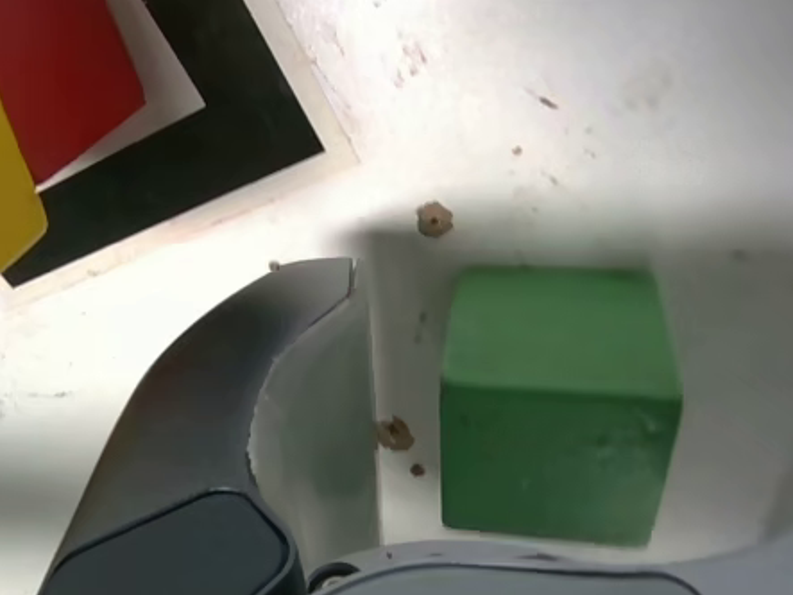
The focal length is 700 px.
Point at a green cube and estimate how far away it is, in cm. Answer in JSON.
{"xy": [562, 402], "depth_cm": 11.4}
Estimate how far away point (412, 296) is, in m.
0.16
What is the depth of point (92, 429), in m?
0.21
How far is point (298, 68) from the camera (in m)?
0.13
